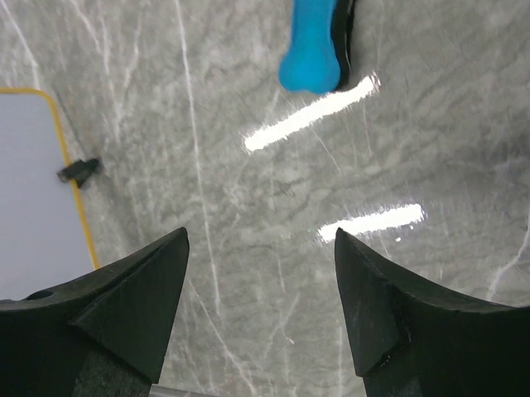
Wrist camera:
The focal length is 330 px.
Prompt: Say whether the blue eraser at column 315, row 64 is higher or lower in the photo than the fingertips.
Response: higher

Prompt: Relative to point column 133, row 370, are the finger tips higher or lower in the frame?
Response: higher

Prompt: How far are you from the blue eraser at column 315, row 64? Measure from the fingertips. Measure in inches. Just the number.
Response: 3.9

